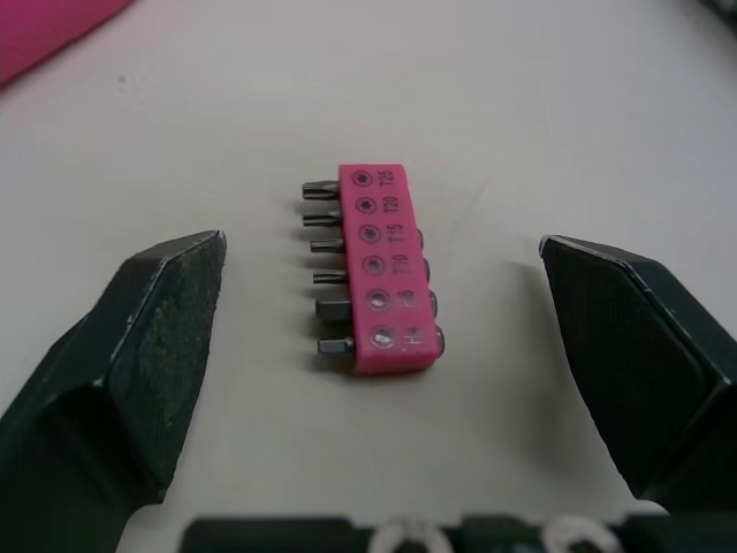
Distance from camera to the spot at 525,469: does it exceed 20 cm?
no
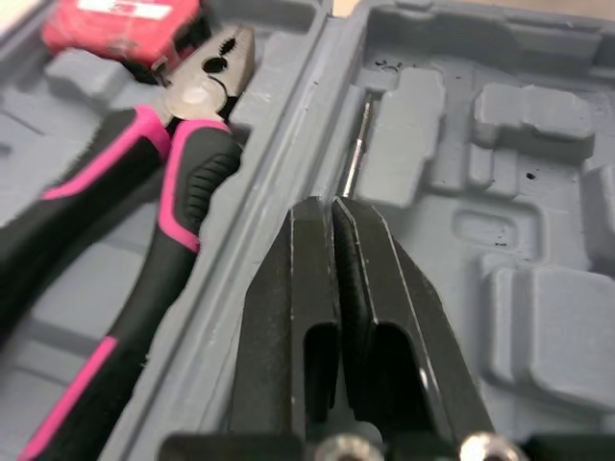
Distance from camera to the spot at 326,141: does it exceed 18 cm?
no
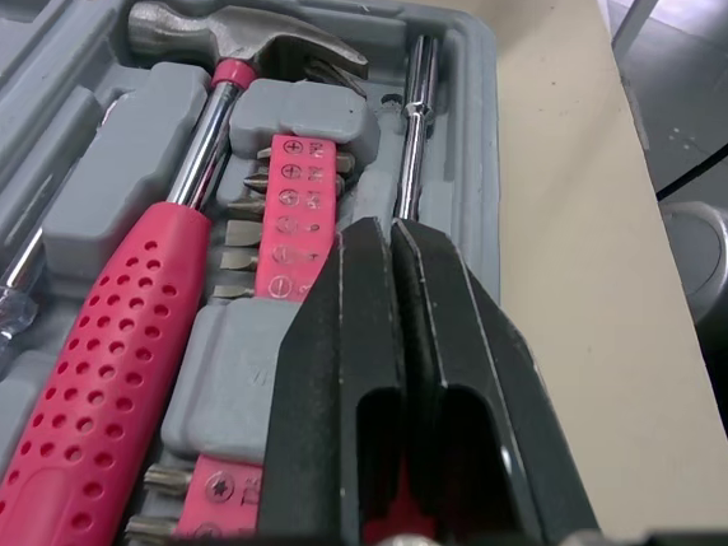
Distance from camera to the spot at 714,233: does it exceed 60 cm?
no
